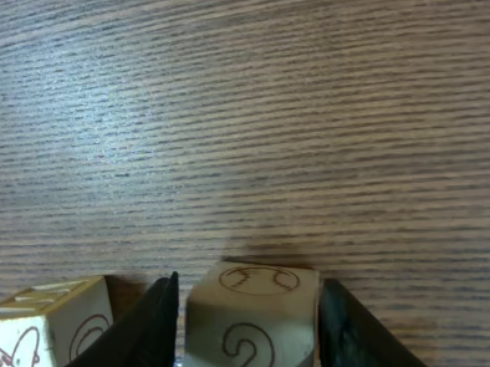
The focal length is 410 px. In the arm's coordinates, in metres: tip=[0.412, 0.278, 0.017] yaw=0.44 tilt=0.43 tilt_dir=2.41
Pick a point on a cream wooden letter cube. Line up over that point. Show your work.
Cream wooden letter cube: at (250, 305)
Where the gripper would land: (247, 297)
Offset right in the image ~ 0.001 m
Offset up in the image ~ 0.000 m
Image right, in the arm's axes = (cos(yaw), sin(yaw)) = (cos(0.44), sin(0.44)) = (0.905, 0.426)
Image up, in the arm's axes = (-sin(yaw), cos(yaw)) = (-0.426, 0.905)
Move = offset right * image right + offset up * image up = 0.001 * (0.905, 0.426) + 0.000 * (-0.426, 0.905) = (0.001, 0.000) m
Target = tip + move = (0.412, 0.278) + (0.001, 0.000) = (0.413, 0.278) m
Distance to move = sqrt(0.001**2 + 0.000**2) = 0.001 m
Lined up already (within 0.02 m)? 0.001 < 0.02, so yes
